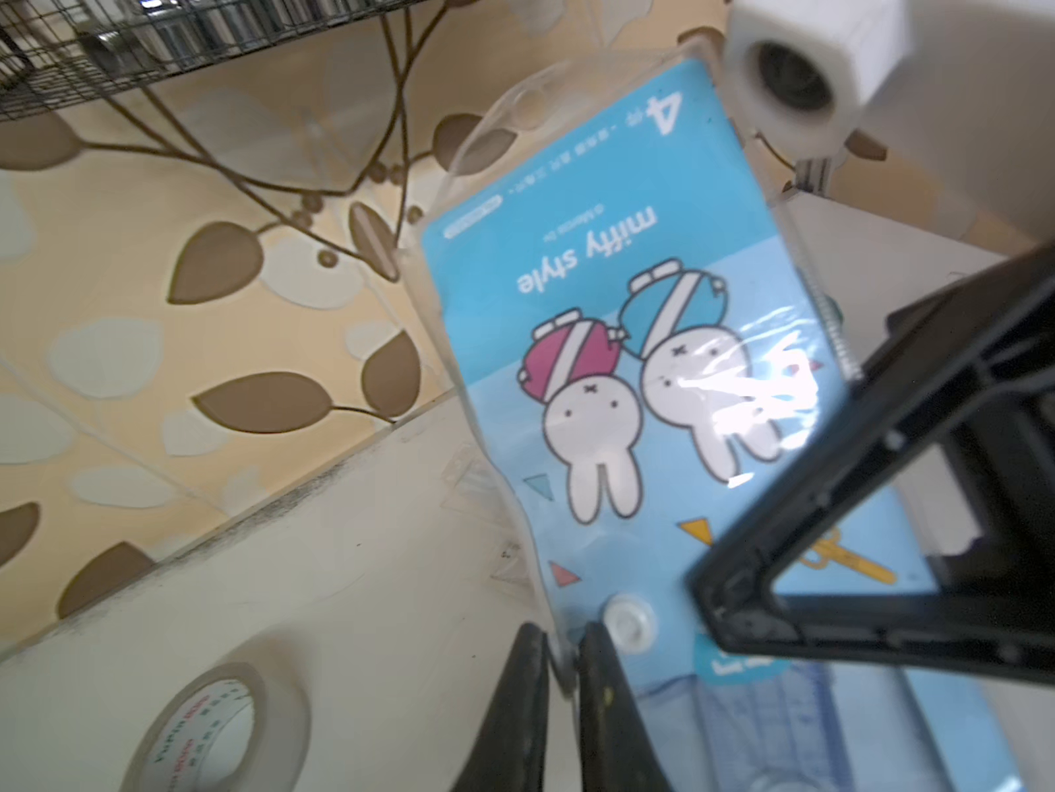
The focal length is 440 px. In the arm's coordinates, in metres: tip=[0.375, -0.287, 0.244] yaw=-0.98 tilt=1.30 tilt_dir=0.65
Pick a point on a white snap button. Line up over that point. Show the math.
White snap button: at (629, 622)
Going straight down, the gripper lands at: (572, 663)
Gap right in the image: about 0.015 m
Gap up in the image: about 0.004 m
Image right, in the arm's axes = (cos(yaw), sin(yaw)) = (cos(-0.98), sin(-0.98)) = (0.557, -0.830)
Image up, in the arm's axes = (-sin(yaw), cos(yaw)) = (0.830, 0.557)
Move = gap right * image right + gap up * image up = 0.015 * (0.557, -0.830) + 0.004 * (0.830, 0.557) = (0.012, -0.010) m
Target = tip + move = (0.375, -0.287) + (0.012, -0.010) = (0.387, -0.297) m
Length of the move = sqrt(0.012^2 + (-0.010)^2) = 0.016 m
Lined up to begin with (within 0.02 m)? 0.016 < 0.02, so yes
